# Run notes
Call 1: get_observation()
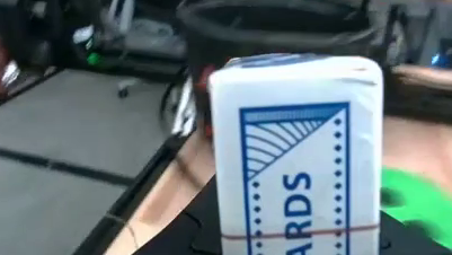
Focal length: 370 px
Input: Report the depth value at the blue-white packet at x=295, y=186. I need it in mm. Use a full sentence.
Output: The blue-white packet at x=295, y=186 sits 55 mm from the camera.
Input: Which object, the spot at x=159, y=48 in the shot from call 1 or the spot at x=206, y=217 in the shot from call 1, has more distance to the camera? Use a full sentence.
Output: Seen from the camera, of the spot at x=159, y=48 in the shot from call 1 and the spot at x=206, y=217 in the shot from call 1 the further one is the spot at x=159, y=48 in the shot from call 1.
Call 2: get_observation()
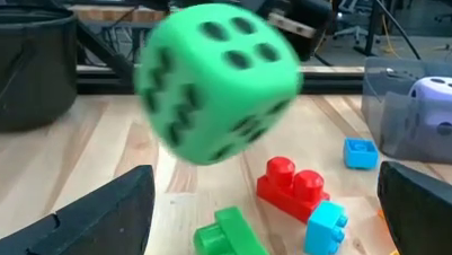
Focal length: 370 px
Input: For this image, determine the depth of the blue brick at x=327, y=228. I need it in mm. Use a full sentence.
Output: The distance from the camera to the blue brick at x=327, y=228 comes out to 274 mm.
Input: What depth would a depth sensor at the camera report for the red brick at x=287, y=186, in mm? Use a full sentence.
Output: From the viewpoint of this photo, the red brick at x=287, y=186 is 342 mm away.
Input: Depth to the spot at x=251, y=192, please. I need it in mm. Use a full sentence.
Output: The spot at x=251, y=192 appears at a camera distance of 368 mm.
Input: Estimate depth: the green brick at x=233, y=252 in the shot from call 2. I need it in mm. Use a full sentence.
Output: The green brick at x=233, y=252 in the shot from call 2 lies at roughly 253 mm from the camera.
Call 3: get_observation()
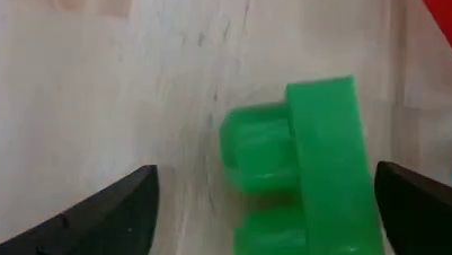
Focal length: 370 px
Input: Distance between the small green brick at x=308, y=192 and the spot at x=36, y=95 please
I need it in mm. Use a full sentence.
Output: The vector from the small green brick at x=308, y=192 to the spot at x=36, y=95 has a length of 97 mm.
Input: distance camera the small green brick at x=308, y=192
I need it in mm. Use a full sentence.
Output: The camera is separated from the small green brick at x=308, y=192 by 98 mm.
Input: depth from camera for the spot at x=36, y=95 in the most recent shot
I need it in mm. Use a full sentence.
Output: Relative to the camera, the spot at x=36, y=95 in the most recent shot sits at a depth of 128 mm.
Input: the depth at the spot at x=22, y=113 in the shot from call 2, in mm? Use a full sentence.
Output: The spot at x=22, y=113 in the shot from call 2 appears at a camera distance of 450 mm.
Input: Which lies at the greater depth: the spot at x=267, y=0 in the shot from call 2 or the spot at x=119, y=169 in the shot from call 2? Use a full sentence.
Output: Given the spot at x=267, y=0 in the shot from call 2 and the spot at x=119, y=169 in the shot from call 2, the farther one from the lens is the spot at x=119, y=169 in the shot from call 2.
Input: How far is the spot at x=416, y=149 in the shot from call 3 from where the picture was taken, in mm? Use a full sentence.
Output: Relative to the camera, the spot at x=416, y=149 in the shot from call 3 sits at a depth of 134 mm.
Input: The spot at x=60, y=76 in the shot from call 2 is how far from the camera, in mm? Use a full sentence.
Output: Looking through the camera, the spot at x=60, y=76 in the shot from call 2 is about 467 mm away.
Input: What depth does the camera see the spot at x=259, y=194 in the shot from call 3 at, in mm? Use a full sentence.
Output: The distance between the lens and the spot at x=259, y=194 in the shot from call 3 is 114 mm.
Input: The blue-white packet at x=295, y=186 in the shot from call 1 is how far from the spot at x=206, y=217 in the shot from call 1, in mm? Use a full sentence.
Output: The estimated distance from the blue-white packet at x=295, y=186 in the shot from call 1 to the spot at x=206, y=217 in the shot from call 1 is 23 mm.
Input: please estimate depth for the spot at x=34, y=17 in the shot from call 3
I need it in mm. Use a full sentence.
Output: The spot at x=34, y=17 in the shot from call 3 lies at roughly 131 mm from the camera.
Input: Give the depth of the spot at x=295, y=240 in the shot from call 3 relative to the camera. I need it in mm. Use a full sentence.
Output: From where the picture was taken, the spot at x=295, y=240 in the shot from call 3 is about 100 mm away.
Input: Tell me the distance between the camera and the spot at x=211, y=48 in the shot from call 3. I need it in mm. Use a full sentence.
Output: The distance from the camera to the spot at x=211, y=48 in the shot from call 3 is 134 mm.
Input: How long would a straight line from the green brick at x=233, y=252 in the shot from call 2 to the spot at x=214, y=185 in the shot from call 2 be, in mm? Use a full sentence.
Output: Taking depth into account, the green brick at x=233, y=252 in the shot from call 2 and the spot at x=214, y=185 in the shot from call 2 are 127 mm apart.
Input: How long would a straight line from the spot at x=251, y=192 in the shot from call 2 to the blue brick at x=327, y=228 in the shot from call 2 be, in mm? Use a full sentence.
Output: The straight-line distance between the spot at x=251, y=192 in the shot from call 2 and the blue brick at x=327, y=228 in the shot from call 2 is 107 mm.
